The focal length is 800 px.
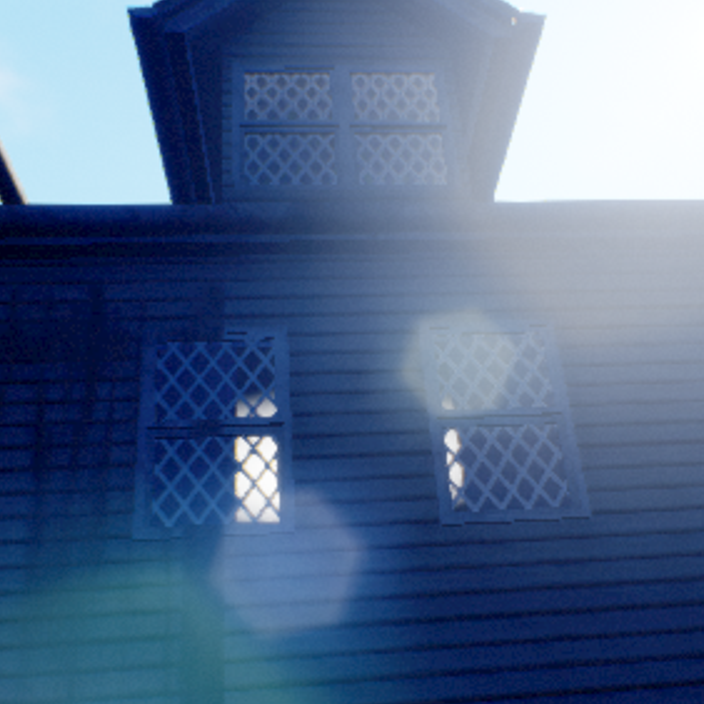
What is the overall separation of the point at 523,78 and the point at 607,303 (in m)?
2.58

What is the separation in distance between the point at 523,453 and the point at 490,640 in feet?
5.20

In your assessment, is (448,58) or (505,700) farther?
(448,58)

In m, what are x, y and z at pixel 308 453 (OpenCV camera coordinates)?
(-0.29, 0.72, 5.48)

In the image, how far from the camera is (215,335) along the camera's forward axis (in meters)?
5.90

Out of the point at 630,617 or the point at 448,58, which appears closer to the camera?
the point at 630,617

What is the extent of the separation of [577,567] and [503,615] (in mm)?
618

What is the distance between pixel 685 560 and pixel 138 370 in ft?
13.2

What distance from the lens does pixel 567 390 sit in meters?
5.83

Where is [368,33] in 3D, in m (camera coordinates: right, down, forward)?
(0.17, -2.97, 8.04)

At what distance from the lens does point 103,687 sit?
461 cm

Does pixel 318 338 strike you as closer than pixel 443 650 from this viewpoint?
No

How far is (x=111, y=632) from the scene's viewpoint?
4.78 metres

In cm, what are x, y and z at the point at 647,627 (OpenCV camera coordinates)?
(192, 180, 492)

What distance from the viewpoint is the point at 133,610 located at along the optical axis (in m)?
4.86

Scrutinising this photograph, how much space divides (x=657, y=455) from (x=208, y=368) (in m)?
3.39

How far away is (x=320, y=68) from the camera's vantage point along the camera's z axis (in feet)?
25.4

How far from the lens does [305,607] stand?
16.1 ft

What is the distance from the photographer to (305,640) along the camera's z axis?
4799 millimetres

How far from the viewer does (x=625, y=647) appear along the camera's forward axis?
484 cm

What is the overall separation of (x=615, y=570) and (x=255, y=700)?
247 cm

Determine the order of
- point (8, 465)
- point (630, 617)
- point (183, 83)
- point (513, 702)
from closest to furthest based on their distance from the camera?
point (513, 702), point (630, 617), point (8, 465), point (183, 83)

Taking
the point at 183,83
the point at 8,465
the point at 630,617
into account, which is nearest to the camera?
the point at 630,617
